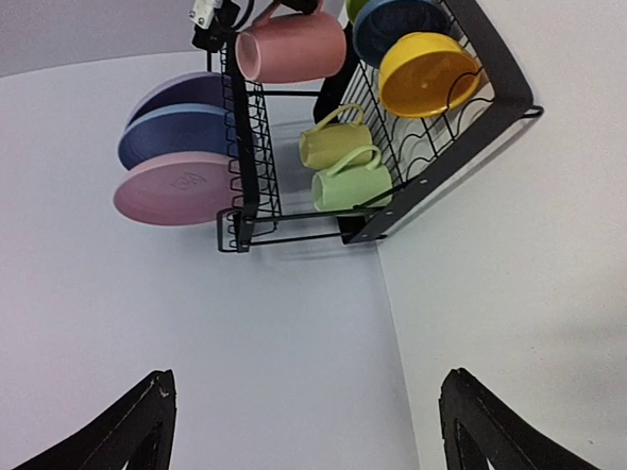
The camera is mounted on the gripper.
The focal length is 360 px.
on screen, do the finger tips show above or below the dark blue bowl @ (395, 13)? below
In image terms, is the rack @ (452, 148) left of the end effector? no
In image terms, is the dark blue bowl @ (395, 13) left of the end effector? no
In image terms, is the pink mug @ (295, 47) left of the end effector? yes
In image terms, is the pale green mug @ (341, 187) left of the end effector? no
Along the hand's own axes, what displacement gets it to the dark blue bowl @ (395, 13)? right: 0.090 m, then up: 0.128 m, then forward: 0.329 m
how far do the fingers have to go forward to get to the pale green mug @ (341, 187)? 0.404 m
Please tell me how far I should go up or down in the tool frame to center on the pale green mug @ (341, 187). down: 0.101 m
